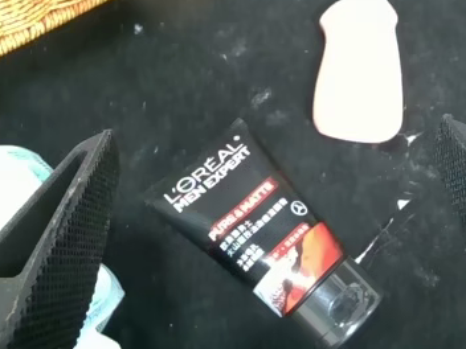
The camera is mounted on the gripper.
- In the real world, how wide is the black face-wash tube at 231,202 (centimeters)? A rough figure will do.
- 5 centimeters.
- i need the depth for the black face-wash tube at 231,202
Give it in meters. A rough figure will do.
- 0.23 meters.
